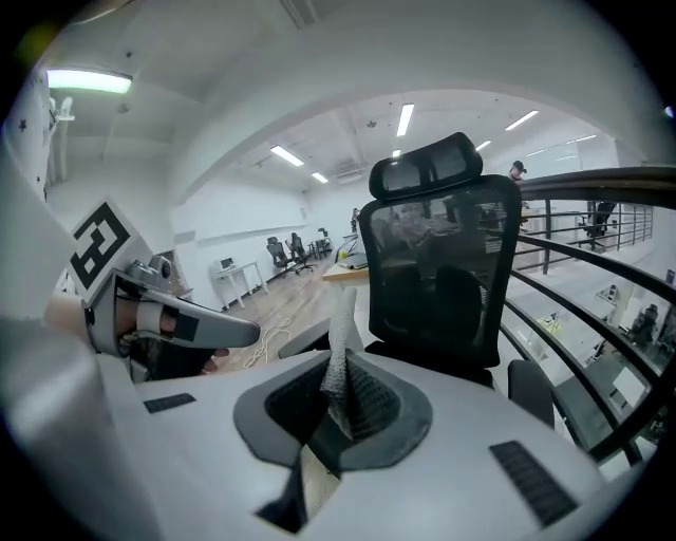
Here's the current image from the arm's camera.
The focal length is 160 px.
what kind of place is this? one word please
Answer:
office
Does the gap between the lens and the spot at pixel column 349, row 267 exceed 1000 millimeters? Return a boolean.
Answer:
false
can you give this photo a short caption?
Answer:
fisheye view of a bright room beside a railing
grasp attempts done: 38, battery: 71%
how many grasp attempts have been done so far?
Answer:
38 grasp attempts have been done so far.
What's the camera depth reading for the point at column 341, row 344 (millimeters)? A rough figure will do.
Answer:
It's roughly 99 millimeters from the lens.
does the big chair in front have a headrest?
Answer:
yes, it does
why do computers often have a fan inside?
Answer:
the fan moves air through to keep the parts from overheating.
